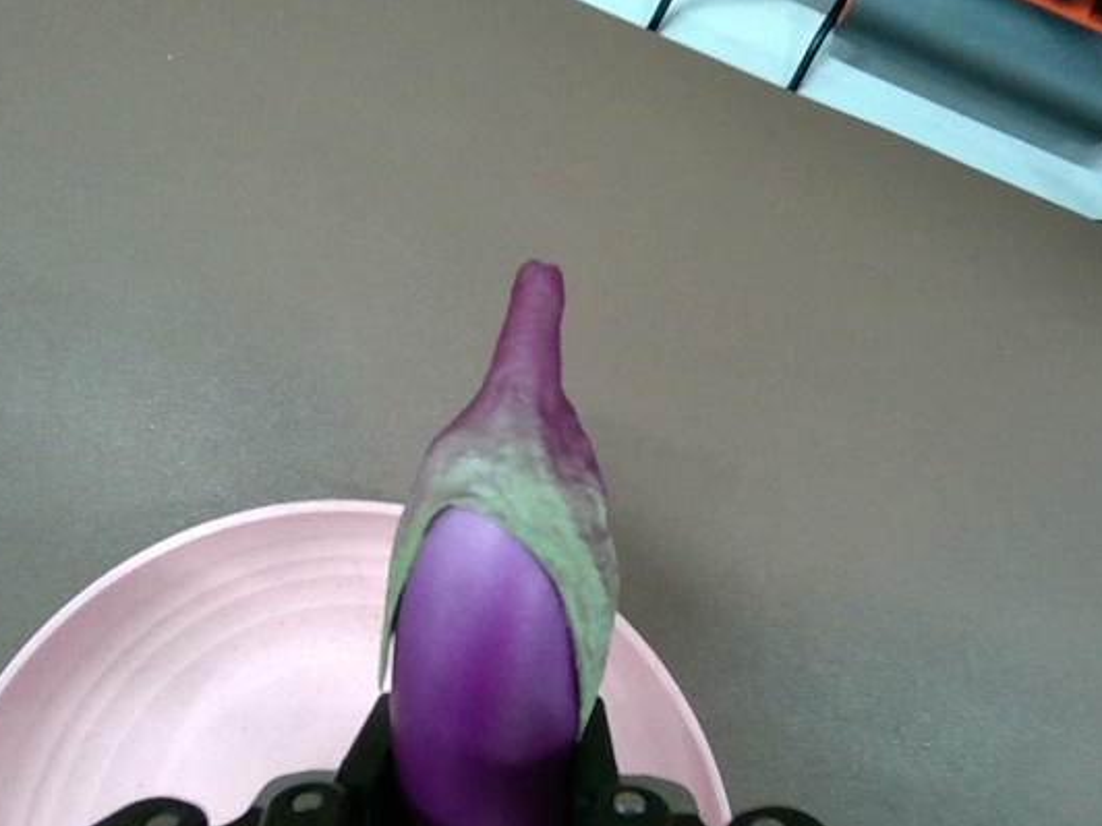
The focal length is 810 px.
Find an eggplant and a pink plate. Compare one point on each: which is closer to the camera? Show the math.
Eggplant: pixel (502, 595), depth ≈ 11.6 cm
Pink plate: pixel (208, 673), depth ≈ 21.5 cm
Comparison: 11.6 < 21.5
Closer to the camera: eggplant
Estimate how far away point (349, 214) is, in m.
0.24
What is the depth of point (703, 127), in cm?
25.2
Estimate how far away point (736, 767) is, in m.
0.23
